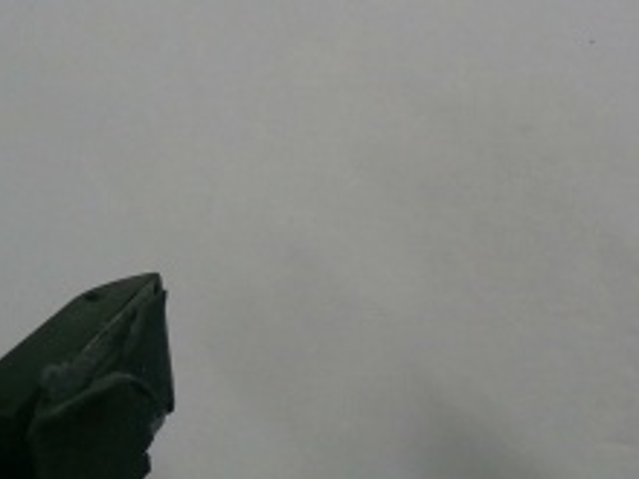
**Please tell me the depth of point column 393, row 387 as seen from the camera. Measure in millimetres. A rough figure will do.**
161 millimetres

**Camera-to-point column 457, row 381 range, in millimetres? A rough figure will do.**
159 millimetres

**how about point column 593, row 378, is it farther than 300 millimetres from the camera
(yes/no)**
No

